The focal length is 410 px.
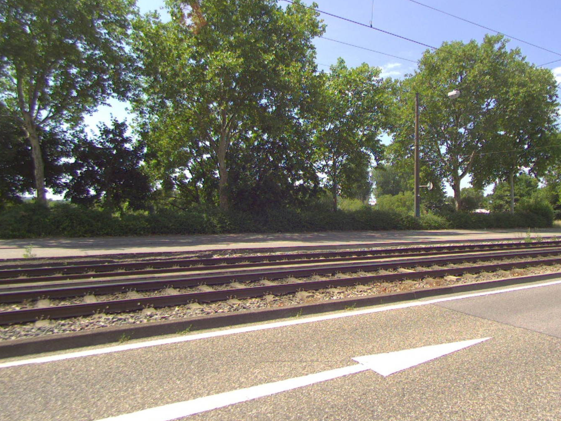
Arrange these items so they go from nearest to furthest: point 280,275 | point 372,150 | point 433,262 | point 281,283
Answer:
point 281,283 → point 280,275 → point 433,262 → point 372,150

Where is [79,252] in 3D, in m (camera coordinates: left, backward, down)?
(5.93, -12.25, 1.20)

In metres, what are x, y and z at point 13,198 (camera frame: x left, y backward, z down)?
(14.51, -22.67, -0.66)

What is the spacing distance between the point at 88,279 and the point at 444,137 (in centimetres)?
3367

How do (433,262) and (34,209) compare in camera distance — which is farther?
(34,209)

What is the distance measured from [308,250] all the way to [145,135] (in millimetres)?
17463

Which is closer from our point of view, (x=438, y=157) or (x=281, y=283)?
(x=281, y=283)

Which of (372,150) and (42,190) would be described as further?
(372,150)

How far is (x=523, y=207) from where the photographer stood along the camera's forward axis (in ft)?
152

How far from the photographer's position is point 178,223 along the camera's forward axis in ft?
78.2

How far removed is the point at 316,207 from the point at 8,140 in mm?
20284

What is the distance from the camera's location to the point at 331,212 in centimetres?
2963

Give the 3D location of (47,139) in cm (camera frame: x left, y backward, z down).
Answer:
(1340, -2394, -392)

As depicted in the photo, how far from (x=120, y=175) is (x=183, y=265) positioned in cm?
1648

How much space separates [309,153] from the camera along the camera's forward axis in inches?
1269

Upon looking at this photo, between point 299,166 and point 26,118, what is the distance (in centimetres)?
1999

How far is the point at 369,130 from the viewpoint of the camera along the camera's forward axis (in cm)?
2900

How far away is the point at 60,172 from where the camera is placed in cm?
2426

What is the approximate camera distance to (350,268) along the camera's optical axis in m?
10.0

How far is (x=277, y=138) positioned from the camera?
109 ft

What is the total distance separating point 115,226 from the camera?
22.0 m

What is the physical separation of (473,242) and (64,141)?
22.9 m

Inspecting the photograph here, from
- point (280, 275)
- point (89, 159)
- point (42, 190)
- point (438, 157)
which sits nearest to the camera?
point (280, 275)
